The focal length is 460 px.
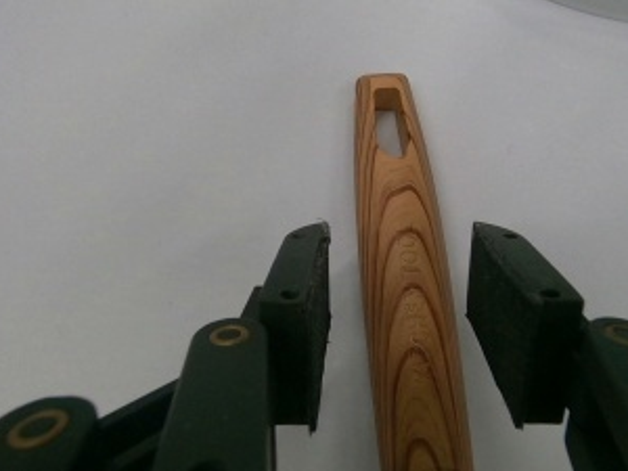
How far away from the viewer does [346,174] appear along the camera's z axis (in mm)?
135

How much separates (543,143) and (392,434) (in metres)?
0.09

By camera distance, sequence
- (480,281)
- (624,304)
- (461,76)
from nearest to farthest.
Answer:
(480,281) → (624,304) → (461,76)

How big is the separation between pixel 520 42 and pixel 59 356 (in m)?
0.17

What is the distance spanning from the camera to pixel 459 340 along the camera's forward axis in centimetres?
10.5

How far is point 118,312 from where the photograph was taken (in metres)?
0.14

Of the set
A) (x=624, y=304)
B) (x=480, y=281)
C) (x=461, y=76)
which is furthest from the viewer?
(x=461, y=76)

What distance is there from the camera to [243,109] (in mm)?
145

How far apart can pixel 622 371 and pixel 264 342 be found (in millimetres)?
50

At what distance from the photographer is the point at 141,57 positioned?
0.15 metres

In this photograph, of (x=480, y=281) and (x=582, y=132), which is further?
(x=582, y=132)

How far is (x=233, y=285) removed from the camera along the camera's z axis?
0.13 meters

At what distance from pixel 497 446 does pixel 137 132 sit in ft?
0.46

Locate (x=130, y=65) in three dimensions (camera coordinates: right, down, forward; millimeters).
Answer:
(-60, -56, 155)

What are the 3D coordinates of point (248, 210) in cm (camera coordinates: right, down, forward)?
(-1.9, -0.7, 13.8)

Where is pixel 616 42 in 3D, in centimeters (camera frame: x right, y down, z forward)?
(9.3, -5.9, 13.1)

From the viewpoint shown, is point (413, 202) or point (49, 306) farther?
point (49, 306)

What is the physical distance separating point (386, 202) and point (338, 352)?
4.3 cm

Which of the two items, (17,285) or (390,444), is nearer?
(390,444)

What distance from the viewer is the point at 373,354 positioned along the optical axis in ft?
0.36

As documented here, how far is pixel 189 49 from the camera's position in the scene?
0.503 ft

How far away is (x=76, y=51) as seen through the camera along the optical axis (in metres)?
0.16

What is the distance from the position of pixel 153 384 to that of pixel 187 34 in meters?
0.11
